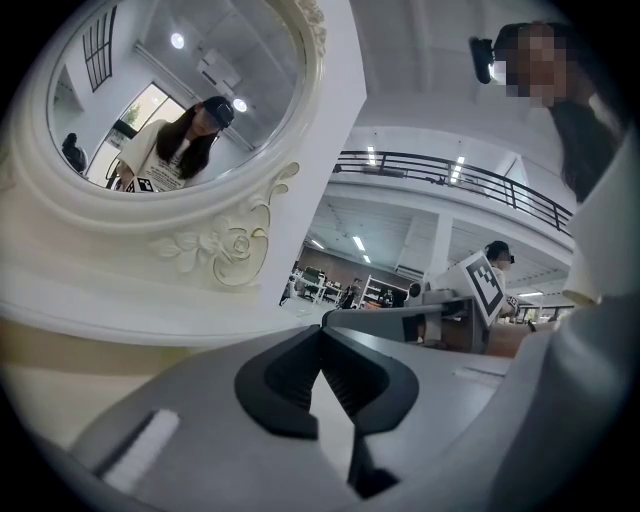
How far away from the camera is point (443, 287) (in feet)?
0.444

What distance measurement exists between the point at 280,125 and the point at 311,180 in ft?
0.668

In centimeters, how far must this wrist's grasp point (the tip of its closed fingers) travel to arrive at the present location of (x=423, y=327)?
8.5

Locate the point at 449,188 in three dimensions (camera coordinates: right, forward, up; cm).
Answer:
(220.9, 197.8, 113.1)

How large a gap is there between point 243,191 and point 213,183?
55mm

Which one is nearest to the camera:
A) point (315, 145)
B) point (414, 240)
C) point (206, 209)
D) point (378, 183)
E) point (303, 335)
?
point (303, 335)

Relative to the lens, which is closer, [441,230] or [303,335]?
[303,335]

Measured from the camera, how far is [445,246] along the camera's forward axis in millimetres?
1750

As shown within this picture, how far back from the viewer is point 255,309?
27.0cm

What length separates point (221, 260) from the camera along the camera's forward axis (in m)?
0.239

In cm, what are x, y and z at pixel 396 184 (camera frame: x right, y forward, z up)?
(134.6, 234.4, 123.7)

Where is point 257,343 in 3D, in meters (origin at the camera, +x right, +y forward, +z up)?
(-0.036, 0.075, -0.051)

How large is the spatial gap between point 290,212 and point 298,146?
0.175m

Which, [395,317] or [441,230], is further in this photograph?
[441,230]

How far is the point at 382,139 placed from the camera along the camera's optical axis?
3.448m

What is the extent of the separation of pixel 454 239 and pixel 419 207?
1.584 meters

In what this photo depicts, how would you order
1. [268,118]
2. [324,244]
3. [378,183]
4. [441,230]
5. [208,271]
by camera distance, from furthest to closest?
[324,244]
[378,183]
[441,230]
[268,118]
[208,271]

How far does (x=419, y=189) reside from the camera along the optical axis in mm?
2168

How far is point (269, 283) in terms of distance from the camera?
0.421m

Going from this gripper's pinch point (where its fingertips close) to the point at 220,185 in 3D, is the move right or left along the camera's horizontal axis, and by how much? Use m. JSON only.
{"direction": "left", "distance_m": 0.161}

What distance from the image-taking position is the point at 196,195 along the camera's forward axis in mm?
170

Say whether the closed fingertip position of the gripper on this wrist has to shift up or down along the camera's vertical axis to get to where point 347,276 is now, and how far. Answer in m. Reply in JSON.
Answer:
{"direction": "down", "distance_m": 0.742}

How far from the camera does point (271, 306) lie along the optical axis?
32.5 cm

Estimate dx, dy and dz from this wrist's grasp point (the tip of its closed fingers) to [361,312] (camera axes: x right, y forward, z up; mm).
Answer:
(25, 4, 7)

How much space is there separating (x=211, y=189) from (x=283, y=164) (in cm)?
16.4

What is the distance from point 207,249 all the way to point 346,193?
286.0 cm

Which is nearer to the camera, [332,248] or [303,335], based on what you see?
[303,335]
